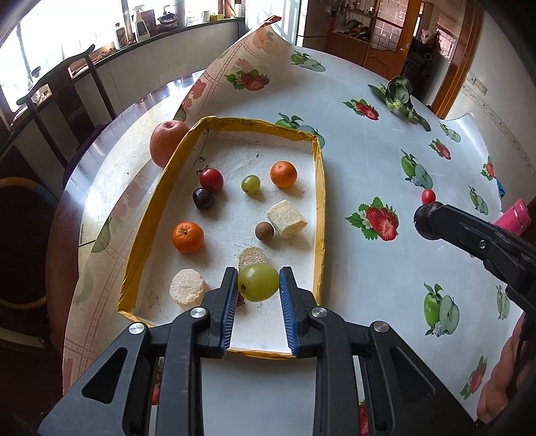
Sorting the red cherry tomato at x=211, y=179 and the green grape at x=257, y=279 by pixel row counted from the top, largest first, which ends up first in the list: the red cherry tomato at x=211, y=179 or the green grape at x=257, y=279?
the green grape
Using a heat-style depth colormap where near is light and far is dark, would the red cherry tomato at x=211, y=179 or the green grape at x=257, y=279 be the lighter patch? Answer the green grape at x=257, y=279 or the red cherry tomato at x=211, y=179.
the green grape
